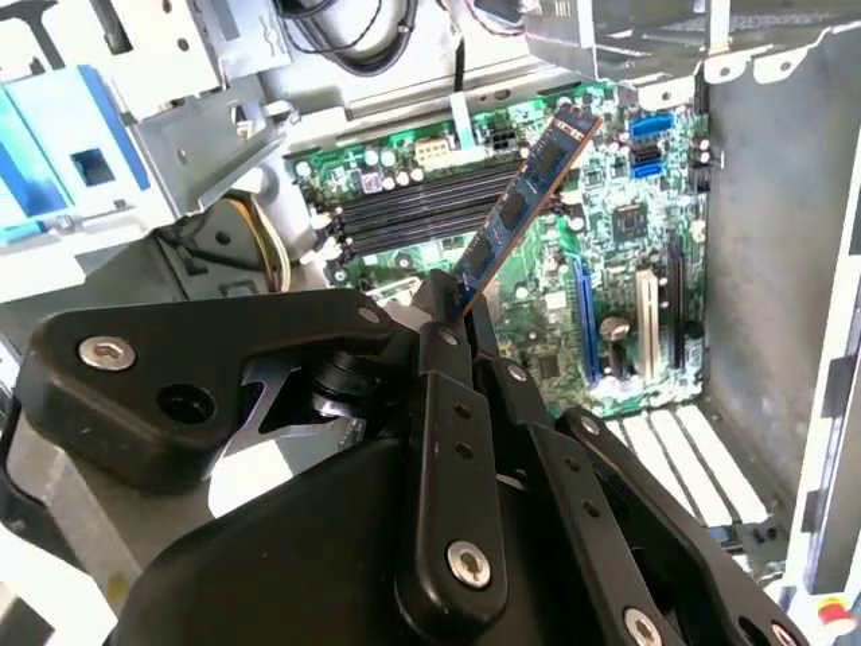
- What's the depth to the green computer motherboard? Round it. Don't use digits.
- thirty-seven centimetres
